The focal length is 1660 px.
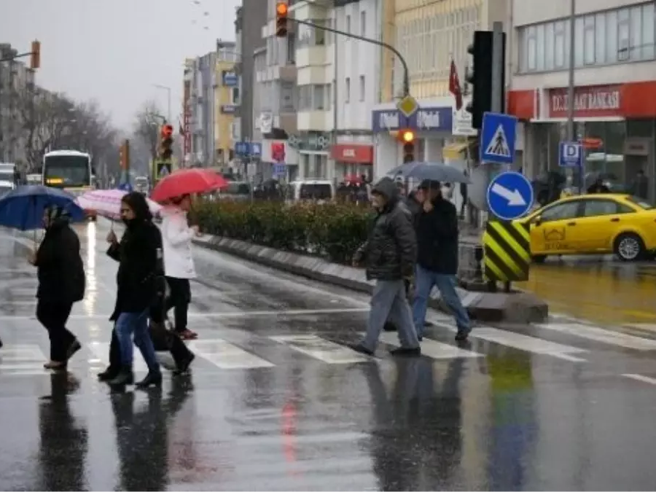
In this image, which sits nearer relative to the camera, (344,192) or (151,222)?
(151,222)

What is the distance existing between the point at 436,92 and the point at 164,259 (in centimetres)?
5129

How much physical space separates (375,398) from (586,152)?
39325 millimetres

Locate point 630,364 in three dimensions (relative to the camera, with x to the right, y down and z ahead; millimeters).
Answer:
(2865, 1120, 15701)

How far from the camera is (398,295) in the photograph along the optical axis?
54.7 feet

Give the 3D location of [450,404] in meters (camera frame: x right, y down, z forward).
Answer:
(0.96, 1.24, 13.02)

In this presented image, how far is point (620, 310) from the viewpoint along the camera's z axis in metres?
22.5

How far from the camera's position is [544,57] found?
182ft

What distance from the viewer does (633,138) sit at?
4890 cm

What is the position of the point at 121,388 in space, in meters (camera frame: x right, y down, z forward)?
(-1.74, 1.20, 14.03)

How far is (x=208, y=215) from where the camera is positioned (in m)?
44.5

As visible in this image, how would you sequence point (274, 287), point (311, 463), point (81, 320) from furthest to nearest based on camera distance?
point (274, 287)
point (81, 320)
point (311, 463)

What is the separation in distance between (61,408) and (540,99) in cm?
4341

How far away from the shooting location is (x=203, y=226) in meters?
45.2

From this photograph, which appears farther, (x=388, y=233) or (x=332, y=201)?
(x=332, y=201)

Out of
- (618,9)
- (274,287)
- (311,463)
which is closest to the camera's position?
(311,463)

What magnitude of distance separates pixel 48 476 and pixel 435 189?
8.72m

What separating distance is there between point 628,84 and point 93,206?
3231 cm

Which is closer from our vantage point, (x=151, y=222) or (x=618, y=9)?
(x=151, y=222)

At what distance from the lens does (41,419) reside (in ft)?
40.5

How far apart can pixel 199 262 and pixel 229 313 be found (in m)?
13.3

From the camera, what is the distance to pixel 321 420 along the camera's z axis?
481 inches

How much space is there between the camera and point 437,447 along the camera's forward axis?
1091 centimetres
